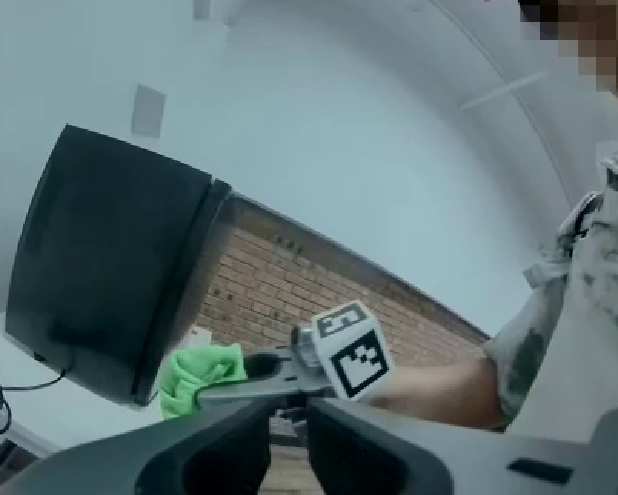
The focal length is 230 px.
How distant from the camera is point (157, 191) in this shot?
0.354 meters

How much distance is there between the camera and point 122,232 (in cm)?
33.3

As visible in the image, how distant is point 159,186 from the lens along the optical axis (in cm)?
35.5

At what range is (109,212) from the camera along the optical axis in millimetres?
328

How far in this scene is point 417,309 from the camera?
1.701 m

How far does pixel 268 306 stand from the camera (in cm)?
128.7

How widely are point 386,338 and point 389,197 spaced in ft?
3.260

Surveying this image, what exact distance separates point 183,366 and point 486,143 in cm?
277.0

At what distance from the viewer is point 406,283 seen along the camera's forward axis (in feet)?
4.997

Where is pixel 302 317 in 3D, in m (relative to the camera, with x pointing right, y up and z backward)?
(-0.039, -0.423, -1.358)

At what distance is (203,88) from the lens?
1.024 meters

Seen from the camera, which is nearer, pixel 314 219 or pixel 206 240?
pixel 206 240

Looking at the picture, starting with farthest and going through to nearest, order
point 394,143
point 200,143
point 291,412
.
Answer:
point 394,143 → point 200,143 → point 291,412

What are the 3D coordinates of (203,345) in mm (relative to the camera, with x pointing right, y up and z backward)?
(-407, -374, -789)

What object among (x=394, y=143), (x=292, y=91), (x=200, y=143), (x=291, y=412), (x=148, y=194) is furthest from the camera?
(x=394, y=143)

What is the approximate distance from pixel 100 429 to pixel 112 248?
12.80 inches

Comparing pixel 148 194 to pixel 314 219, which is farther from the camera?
pixel 314 219

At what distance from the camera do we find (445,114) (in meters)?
1.697

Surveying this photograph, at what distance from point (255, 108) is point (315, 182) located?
501 millimetres

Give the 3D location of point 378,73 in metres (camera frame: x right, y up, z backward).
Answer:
(0.501, 1.231, -1.455)

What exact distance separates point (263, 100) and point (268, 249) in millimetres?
815

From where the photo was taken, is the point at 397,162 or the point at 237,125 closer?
the point at 237,125

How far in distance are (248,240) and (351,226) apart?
58.5 centimetres
